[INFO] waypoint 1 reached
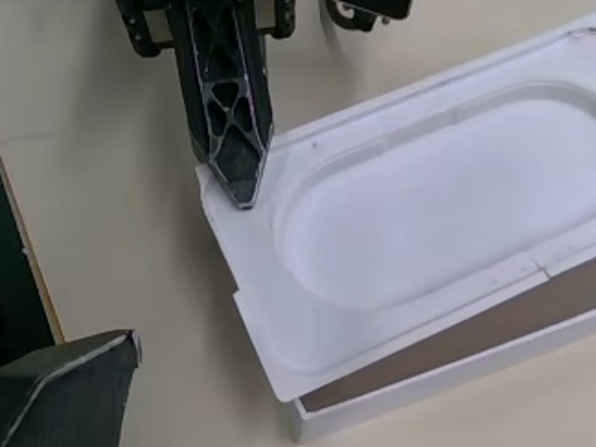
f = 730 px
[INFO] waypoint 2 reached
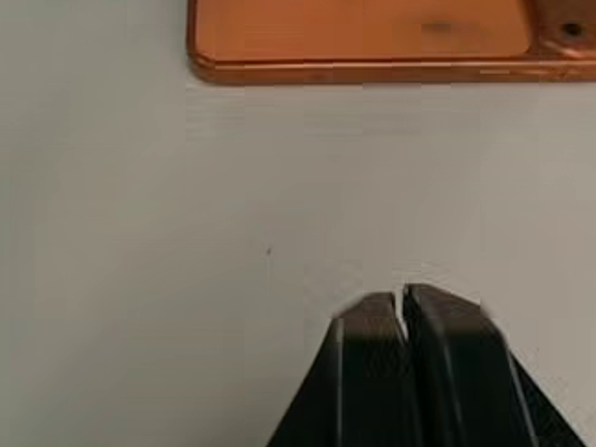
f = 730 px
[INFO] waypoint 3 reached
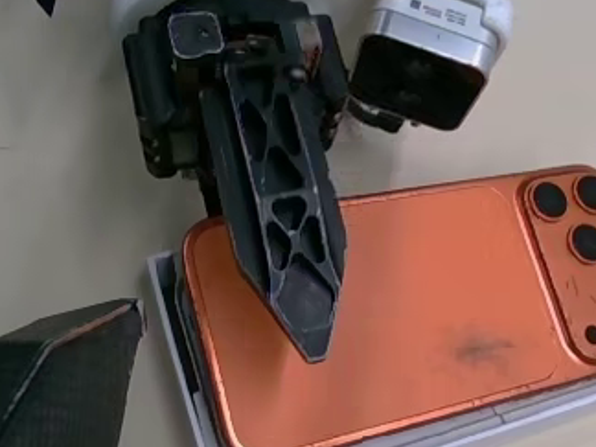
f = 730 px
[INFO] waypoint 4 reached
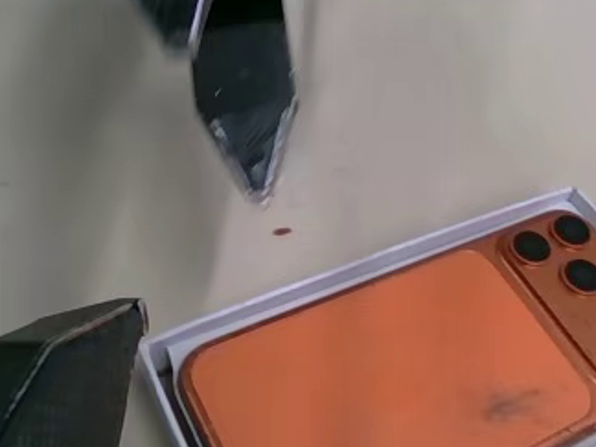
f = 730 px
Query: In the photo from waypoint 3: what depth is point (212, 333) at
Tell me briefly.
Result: It's about 0.209 m away.
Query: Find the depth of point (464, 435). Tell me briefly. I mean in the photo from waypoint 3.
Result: 0.225 m, roughly.
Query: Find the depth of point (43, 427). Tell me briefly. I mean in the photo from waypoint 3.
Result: Somewhere near 0.069 m.
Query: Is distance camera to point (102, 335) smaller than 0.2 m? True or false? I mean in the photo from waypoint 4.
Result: true
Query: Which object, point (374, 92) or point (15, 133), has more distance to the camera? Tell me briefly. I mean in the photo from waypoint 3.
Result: Looks like point (15, 133).
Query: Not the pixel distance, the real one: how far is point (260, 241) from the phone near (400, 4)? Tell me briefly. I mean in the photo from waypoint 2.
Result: I'd say 0.097 m.
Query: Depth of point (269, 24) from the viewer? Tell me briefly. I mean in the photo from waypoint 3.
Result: It's 0.205 m away.
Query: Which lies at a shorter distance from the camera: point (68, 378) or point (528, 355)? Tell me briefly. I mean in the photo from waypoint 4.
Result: Point (68, 378) is the nearer one.
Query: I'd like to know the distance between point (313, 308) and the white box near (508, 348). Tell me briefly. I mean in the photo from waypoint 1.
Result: Around 0.069 m.
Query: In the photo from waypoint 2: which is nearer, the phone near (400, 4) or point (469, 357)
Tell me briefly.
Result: I'd say point (469, 357).
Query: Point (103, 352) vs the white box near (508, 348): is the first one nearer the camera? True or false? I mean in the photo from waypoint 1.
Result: true
